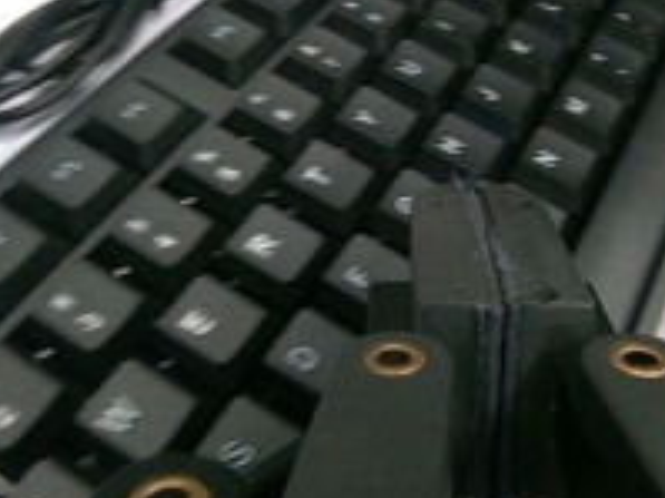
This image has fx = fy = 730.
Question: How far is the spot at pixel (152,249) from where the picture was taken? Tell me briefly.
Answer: Close to 137 millimetres.

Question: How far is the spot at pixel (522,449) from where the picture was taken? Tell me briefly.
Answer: Close to 76 millimetres.

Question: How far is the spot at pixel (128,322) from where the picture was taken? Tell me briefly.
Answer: Close to 130 millimetres.

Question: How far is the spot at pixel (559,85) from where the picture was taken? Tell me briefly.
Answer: Close to 172 millimetres.

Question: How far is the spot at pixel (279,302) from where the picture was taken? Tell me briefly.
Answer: Close to 137 millimetres.

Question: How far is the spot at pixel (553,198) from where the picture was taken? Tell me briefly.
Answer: Close to 152 millimetres.

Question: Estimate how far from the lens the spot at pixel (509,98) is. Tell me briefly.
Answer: Depth: 162 millimetres.

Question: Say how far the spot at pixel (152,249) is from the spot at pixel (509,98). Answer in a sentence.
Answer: They're about 85 millimetres apart.

